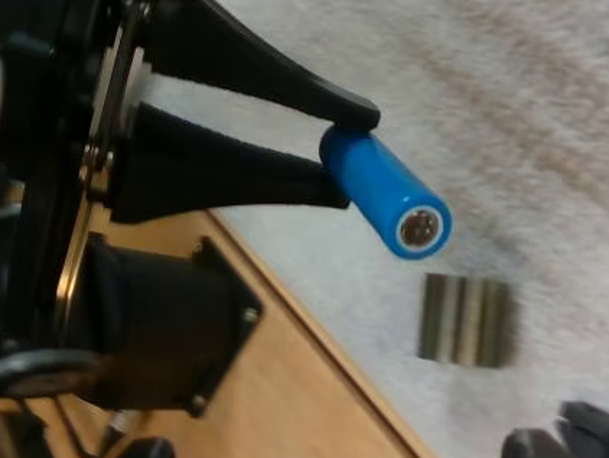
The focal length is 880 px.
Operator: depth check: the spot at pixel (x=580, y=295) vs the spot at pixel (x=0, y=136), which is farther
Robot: spot at pixel (x=580, y=295)
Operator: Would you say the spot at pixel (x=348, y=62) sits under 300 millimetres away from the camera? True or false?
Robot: False
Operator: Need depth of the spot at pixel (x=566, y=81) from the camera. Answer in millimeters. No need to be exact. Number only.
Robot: 419
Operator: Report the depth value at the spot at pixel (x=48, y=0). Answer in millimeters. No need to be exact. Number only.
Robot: 220
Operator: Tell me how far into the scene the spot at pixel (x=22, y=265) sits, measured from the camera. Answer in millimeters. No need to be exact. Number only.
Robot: 259
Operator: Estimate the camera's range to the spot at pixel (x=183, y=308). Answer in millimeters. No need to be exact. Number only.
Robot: 519
